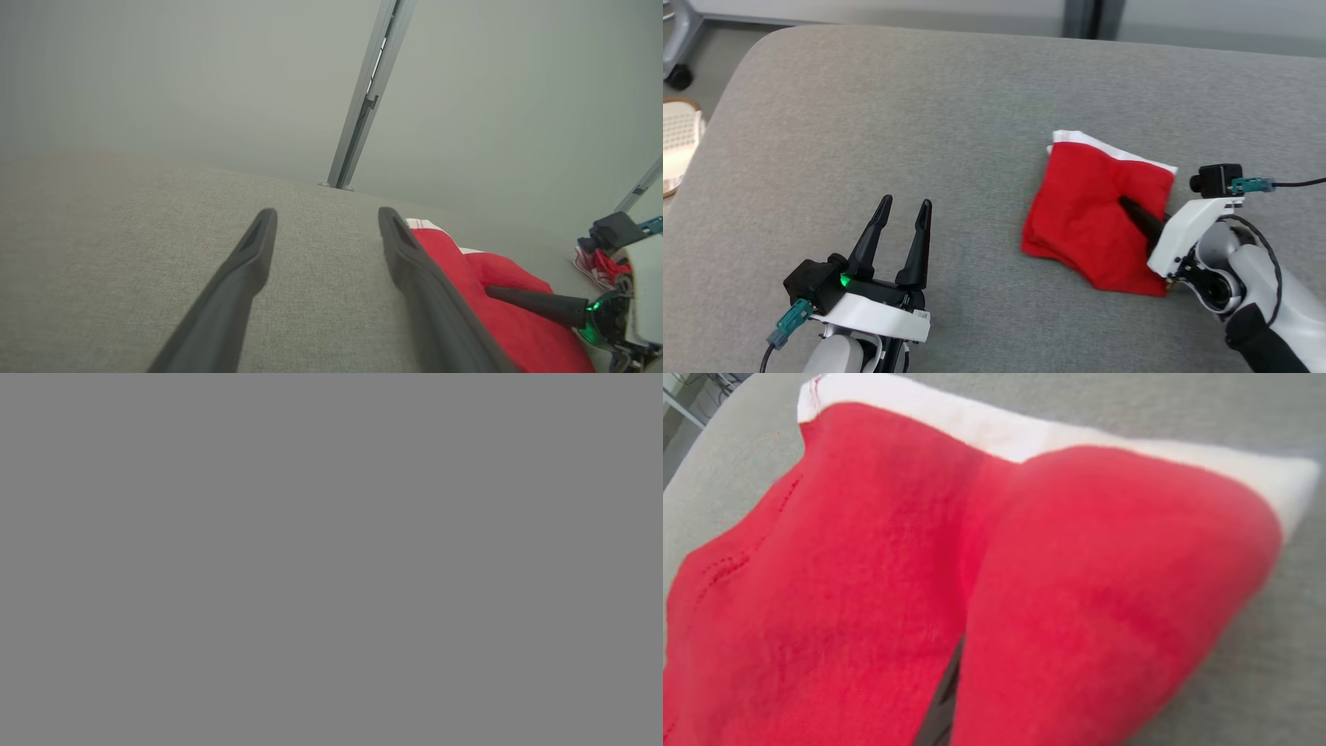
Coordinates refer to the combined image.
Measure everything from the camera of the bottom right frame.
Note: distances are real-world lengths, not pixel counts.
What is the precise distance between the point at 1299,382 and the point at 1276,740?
86mm

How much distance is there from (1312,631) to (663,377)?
2.285 metres

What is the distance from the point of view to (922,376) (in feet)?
0.745

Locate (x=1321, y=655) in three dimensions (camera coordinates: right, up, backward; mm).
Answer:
(61, -18, -74)

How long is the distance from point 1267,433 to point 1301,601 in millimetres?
44

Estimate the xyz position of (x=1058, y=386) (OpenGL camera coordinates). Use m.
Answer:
(0.023, 0.062, -0.153)

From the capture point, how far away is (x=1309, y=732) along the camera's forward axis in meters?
0.069

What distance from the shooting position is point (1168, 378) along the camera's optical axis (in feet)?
0.417

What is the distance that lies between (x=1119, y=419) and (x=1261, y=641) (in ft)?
0.256

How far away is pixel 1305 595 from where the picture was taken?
80mm

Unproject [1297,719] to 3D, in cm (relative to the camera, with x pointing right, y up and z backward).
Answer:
(5.5, -2.9, -7.1)

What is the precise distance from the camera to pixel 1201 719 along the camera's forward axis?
7.9 centimetres

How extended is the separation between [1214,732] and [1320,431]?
2.85 inches

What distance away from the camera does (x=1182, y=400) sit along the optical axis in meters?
0.120

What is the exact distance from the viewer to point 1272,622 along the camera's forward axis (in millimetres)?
80

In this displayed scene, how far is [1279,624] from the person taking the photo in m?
0.079

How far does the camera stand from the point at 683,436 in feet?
5.873
